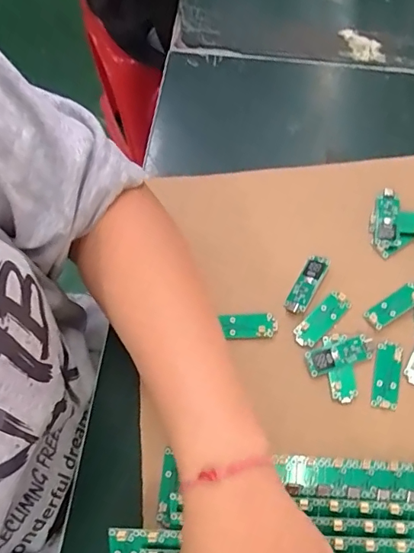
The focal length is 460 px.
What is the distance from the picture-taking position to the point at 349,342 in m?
0.33

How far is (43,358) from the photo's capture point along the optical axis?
0.26m

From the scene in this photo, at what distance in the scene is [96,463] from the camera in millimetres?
389

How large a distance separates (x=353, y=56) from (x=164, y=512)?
42.6 centimetres

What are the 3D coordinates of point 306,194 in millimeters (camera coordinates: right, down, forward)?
(84, -64, 388)

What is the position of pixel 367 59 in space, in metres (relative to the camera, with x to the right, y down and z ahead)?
(0.153, -0.195, 0.455)

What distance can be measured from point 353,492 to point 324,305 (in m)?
0.14

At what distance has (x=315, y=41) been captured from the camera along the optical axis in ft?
1.53

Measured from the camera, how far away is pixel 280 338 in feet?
1.12

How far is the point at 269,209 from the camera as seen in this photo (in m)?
0.39

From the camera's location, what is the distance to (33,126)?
26.7 cm

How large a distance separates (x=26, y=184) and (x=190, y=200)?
0.17 m

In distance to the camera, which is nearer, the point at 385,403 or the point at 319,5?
the point at 385,403

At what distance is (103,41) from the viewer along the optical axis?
949 millimetres

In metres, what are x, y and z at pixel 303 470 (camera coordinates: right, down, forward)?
(0.066, 0.133, 0.289)

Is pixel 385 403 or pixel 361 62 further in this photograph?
pixel 361 62

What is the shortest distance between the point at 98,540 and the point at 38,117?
0.31 m

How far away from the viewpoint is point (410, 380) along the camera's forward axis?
31.3cm

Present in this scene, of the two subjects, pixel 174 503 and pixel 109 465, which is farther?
pixel 109 465

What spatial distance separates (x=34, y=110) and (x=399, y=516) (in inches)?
12.04

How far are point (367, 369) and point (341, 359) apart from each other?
0.066ft

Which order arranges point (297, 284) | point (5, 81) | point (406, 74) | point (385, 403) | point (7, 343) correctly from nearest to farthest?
point (7, 343)
point (5, 81)
point (385, 403)
point (297, 284)
point (406, 74)

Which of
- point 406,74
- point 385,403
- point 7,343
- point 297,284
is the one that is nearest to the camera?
point 7,343
